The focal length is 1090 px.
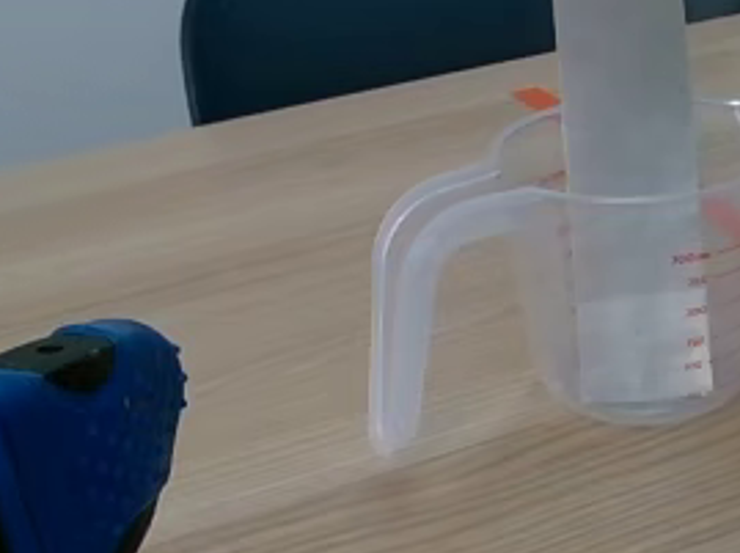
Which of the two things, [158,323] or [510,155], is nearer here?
[510,155]

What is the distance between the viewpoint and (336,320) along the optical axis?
444mm

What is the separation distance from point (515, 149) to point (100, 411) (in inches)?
10.31

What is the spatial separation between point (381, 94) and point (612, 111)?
369 mm

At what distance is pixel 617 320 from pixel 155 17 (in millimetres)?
1382

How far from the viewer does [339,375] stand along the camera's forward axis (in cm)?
40.3

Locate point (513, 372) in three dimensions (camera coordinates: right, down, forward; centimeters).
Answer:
(5.2, 3.5, 38.7)

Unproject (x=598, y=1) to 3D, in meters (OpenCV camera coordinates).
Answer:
(0.077, -0.092, 0.364)

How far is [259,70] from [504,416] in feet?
1.612

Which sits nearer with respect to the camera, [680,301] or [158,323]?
[680,301]

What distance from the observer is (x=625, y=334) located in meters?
0.322

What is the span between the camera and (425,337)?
32.8 cm

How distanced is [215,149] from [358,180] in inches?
4.52

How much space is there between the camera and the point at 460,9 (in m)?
0.846

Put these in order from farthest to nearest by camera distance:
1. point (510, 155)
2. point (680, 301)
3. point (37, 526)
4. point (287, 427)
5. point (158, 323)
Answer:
point (158, 323)
point (287, 427)
point (510, 155)
point (680, 301)
point (37, 526)

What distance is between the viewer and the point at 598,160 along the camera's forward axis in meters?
0.353

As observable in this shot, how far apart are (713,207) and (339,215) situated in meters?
0.271

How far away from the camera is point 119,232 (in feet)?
1.834

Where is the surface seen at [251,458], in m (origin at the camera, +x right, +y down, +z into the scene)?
(-0.039, 0.061, 0.364)

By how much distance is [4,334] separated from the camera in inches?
18.62

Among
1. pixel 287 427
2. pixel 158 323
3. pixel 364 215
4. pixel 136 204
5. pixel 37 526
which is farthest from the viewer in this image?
pixel 136 204

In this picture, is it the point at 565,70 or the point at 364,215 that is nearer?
the point at 565,70

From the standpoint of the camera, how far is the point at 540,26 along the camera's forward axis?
2.801ft
